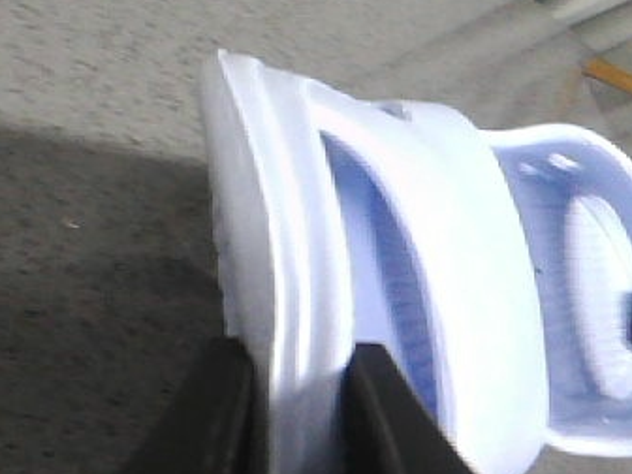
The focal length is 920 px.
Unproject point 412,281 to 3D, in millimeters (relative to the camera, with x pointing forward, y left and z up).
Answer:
(152, -16, -7)

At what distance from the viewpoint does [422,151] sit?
0.153 m

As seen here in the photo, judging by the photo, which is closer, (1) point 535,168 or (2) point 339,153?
(2) point 339,153

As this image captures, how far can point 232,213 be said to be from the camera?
11.9 cm

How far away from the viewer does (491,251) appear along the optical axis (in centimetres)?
15.7

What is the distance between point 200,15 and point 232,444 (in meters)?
0.303

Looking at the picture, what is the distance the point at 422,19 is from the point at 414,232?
0.485 m

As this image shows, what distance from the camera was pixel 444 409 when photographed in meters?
0.145

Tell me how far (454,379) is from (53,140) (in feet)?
0.564

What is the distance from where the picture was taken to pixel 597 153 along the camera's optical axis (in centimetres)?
25.2

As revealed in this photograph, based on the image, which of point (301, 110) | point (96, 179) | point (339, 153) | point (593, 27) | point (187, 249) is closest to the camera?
point (301, 110)

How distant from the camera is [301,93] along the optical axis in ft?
0.440

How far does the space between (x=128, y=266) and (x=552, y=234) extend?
0.414ft

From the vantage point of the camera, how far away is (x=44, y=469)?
236mm

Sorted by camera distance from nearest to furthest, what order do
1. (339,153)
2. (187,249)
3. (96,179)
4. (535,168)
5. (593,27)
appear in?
1. (339,153)
2. (535,168)
3. (96,179)
4. (187,249)
5. (593,27)

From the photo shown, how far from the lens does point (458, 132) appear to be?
0.543ft

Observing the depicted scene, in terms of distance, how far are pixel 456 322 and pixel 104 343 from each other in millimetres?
147

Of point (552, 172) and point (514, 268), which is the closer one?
point (514, 268)

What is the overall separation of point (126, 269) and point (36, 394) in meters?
0.054

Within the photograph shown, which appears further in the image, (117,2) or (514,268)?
(117,2)

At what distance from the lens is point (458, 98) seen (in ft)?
1.989

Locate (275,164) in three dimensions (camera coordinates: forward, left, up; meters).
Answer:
(0.117, 0.005, 0.009)

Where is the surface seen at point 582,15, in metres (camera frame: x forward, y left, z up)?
(0.980, -0.284, 0.236)
